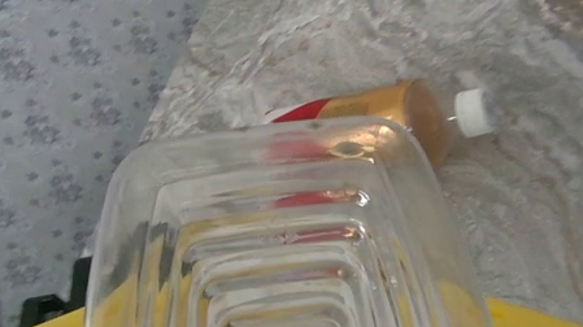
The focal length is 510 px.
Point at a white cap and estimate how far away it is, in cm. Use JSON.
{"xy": [473, 117], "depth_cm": 31.7}
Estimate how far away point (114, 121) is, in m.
0.71
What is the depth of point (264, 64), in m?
0.56
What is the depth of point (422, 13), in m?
0.44
